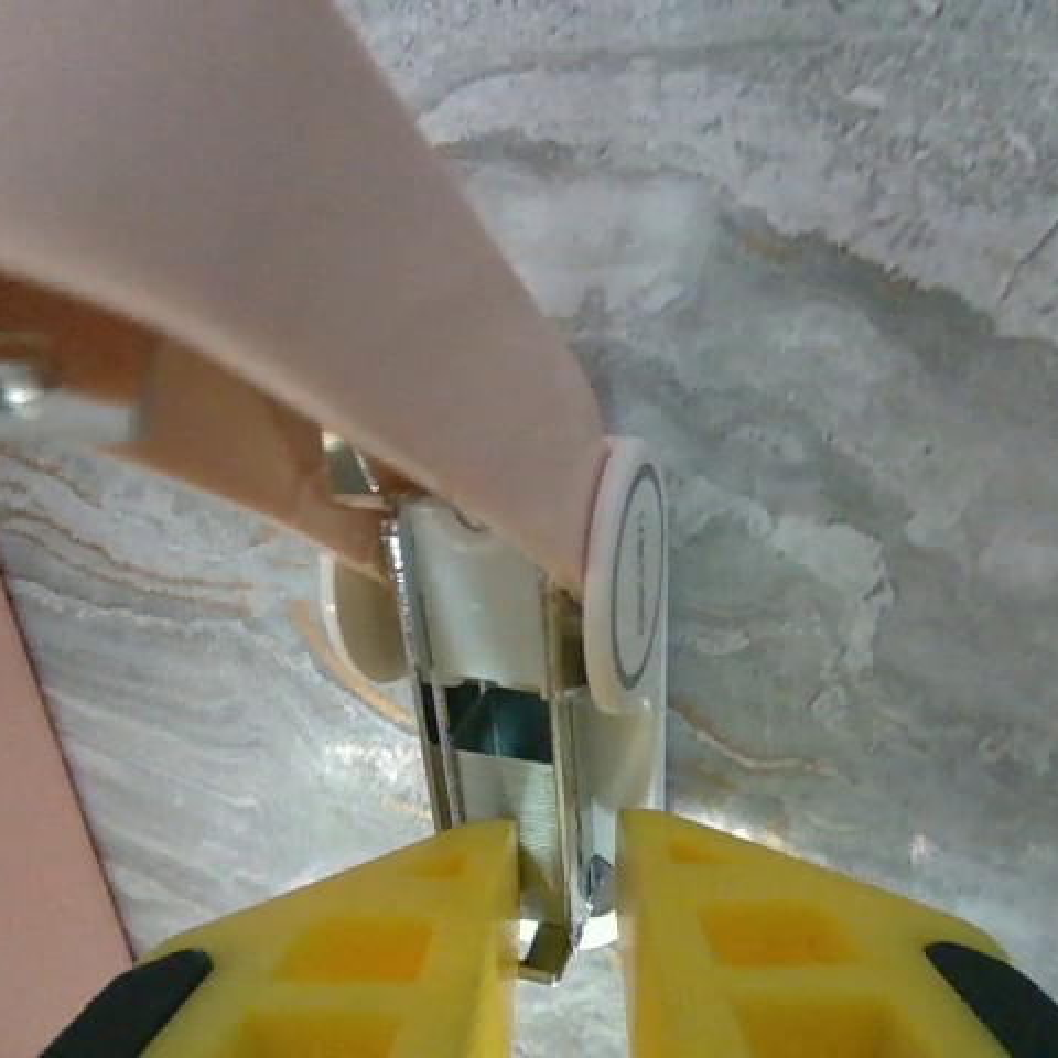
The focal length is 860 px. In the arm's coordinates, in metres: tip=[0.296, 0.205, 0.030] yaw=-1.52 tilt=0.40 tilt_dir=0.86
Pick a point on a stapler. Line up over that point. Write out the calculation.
Stapler: at (512, 607)
Spot straight below the gripper: (568, 855)
Offset right in the image ≈ 0.000 m
Offset up in the image ≈ 0.031 m
Image right, in the arm's axes = (cos(yaw), sin(yaw)) = (cos(-1.52), sin(-1.52)) = (0.051, -0.999)
Image up, in the arm's axes = (-sin(yaw), cos(yaw)) = (0.999, 0.051)
Move = offset right × image right + offset up × image up = 0.000 × (0.051, -0.999) + 0.031 × (0.999, 0.051) = (0.031, 0.002) m
New position = tip + move = (0.296, 0.205) + (0.031, 0.002) = (0.327, 0.207) m
Distance to move = √(0.031² + 0.002²) = 0.031 m
Lined up before the move (within 0.02 m)? 0.031 ≥ 0.02, so no
